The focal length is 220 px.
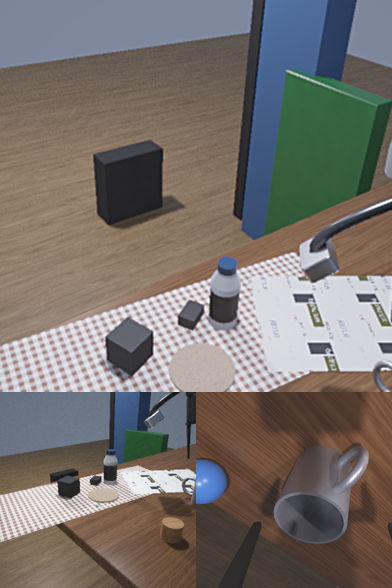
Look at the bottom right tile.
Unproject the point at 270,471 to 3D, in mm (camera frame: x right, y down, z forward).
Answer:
(-29, -24, 282)

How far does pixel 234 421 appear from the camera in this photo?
25.0 centimetres

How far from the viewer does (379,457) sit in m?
0.23

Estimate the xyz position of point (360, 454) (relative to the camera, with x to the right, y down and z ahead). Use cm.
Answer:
(5.7, -3.1, 17.9)

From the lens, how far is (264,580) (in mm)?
2651

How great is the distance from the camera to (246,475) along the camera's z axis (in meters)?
0.30

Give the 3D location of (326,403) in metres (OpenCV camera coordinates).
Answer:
(0.032, -0.084, 0.207)

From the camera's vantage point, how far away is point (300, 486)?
18.6 cm

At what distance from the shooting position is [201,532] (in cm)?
227.7

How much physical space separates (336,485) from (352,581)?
11.63 inches

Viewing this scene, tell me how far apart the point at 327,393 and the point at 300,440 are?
0.06 meters

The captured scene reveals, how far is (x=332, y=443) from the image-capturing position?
9.15 inches

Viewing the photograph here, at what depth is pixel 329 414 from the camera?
0.700 feet

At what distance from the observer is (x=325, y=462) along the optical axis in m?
0.21
